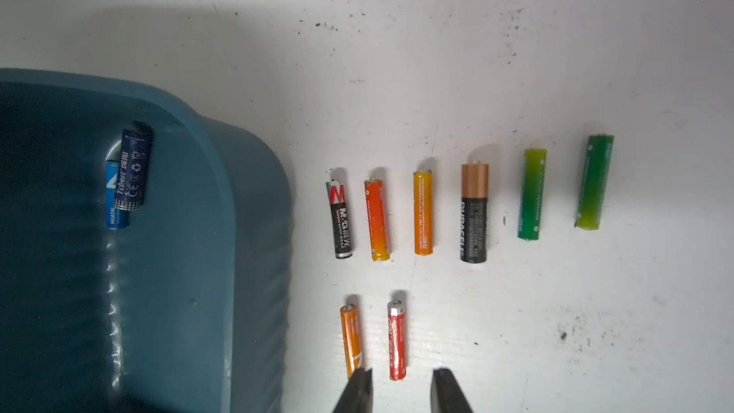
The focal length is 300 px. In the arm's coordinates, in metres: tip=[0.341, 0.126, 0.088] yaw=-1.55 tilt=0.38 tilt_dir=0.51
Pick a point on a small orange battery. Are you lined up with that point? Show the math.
Small orange battery: at (373, 186)
Going straight down, the gripper lands at: (420, 289)
Offset right in the picture ~ -0.025 m
Offset up in the picture ~ 0.057 m
Picture right, in the arm's axes = (cos(yaw), sin(yaw)) = (cos(-1.55), sin(-1.55)) = (0.021, -1.000)
Picture up, in the arm's axes = (-sin(yaw), cos(yaw)) = (1.000, 0.021)
Move = offset right * picture right + offset up * picture up = -0.025 * (0.021, -1.000) + 0.057 * (1.000, 0.021) = (0.056, 0.026) m
Goal = tip + move = (0.341, 0.126) + (0.056, 0.026) = (0.397, 0.152) m
Distance to move = sqrt(0.056**2 + 0.026**2) = 0.062 m
Lined up (within 0.02 m)? 0.062 >= 0.02, so no
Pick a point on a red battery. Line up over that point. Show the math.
Red battery: at (394, 307)
Going straight down, the gripper lands at: (420, 289)
Offset right in the picture ~ -0.013 m
Offset up in the picture ~ -0.008 m
Picture right, in the arm's axes = (cos(yaw), sin(yaw)) = (cos(-1.55), sin(-1.55)) = (0.021, -1.000)
Picture up, in the arm's axes = (-sin(yaw), cos(yaw)) = (1.000, 0.021)
Move = offset right * picture right + offset up * picture up = -0.013 * (0.021, -1.000) + (-0.008) * (1.000, 0.021) = (-0.008, 0.013) m
Goal = tip + move = (0.341, 0.126) + (-0.008, 0.013) = (0.333, 0.139) m
Distance to move = sqrt((-0.008)**2 + 0.013**2) = 0.015 m
Lined up before the move (within 0.02 m)? 0.015 < 0.02, so yes
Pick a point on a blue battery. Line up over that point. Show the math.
Blue battery: at (135, 140)
Going straight down, the gripper lands at: (420, 289)
Offset right in the picture ~ -0.175 m
Offset up in the picture ~ 0.082 m
Picture right, in the arm's axes = (cos(yaw), sin(yaw)) = (cos(-1.55), sin(-1.55)) = (0.021, -1.000)
Picture up, in the arm's axes = (-sin(yaw), cos(yaw)) = (1.000, 0.021)
Move = offset right * picture right + offset up * picture up = -0.175 * (0.021, -1.000) + 0.082 * (1.000, 0.021) = (0.078, 0.177) m
Goal = tip + move = (0.341, 0.126) + (0.078, 0.177) = (0.419, 0.303) m
Distance to move = sqrt(0.078**2 + 0.177**2) = 0.193 m
Lined up before the move (within 0.02 m)? 0.193 >= 0.02, so no
